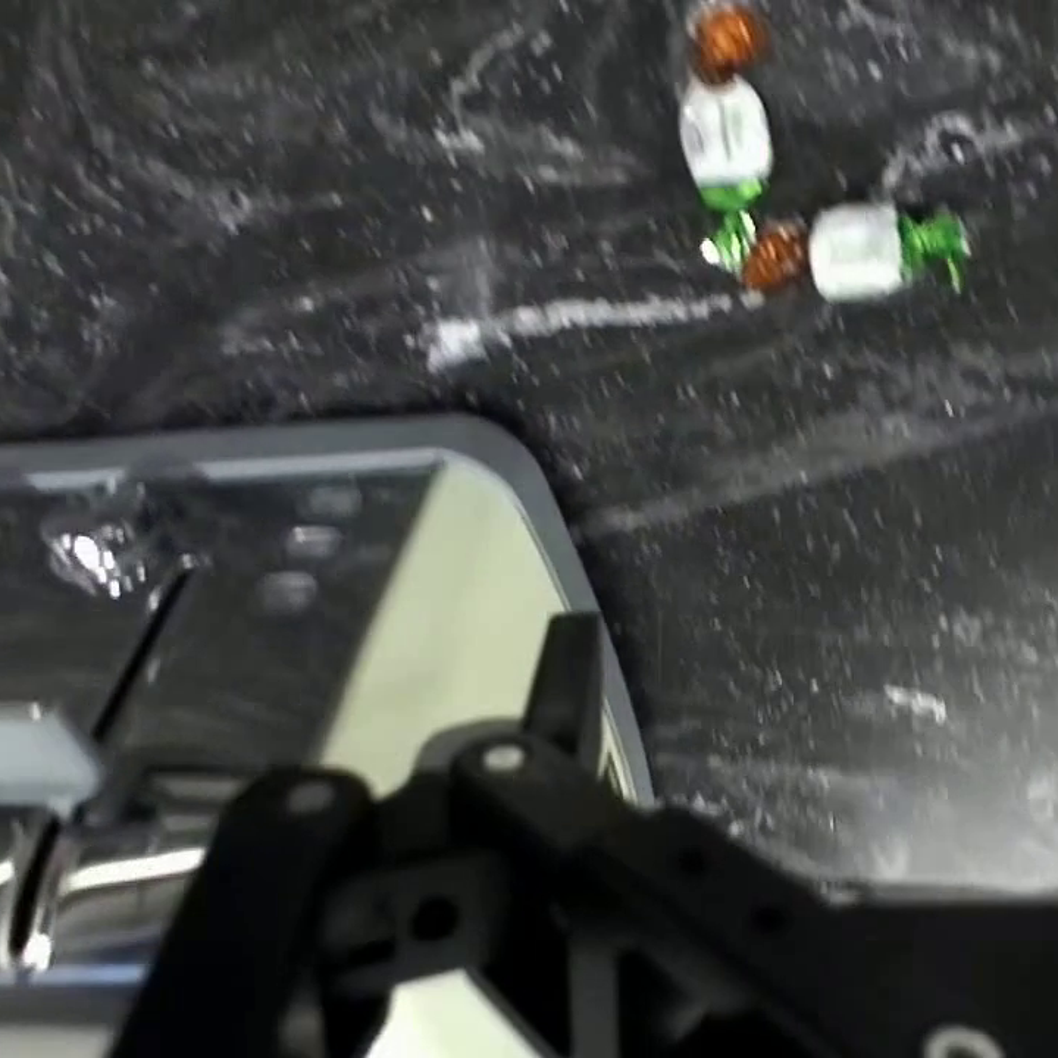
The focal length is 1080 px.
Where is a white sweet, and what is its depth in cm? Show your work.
Pixel: (857, 266)
Edges: (849, 205), (862, 298)
Size in the image = √((862 − 849)² + (298 − 205)²) = 94 px
Real size ≈ 2.3 cm
Depth = focal length × real size ÷ size in the image = 1080 × 2.3 ÷ 94 = 26.4 cm
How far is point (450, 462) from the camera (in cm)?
30.6
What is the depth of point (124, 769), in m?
0.240
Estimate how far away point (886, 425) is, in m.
0.311
